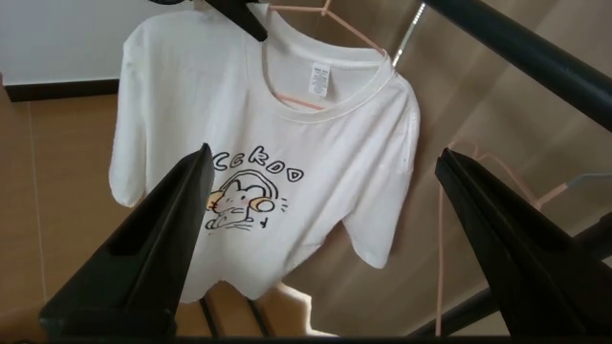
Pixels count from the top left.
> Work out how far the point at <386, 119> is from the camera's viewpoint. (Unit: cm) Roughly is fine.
51 cm
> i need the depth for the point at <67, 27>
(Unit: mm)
1385 mm
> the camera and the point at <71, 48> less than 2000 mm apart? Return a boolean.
true
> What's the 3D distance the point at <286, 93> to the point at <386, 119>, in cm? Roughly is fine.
17 cm
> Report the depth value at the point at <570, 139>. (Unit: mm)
413 mm
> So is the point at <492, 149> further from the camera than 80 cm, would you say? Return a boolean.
false
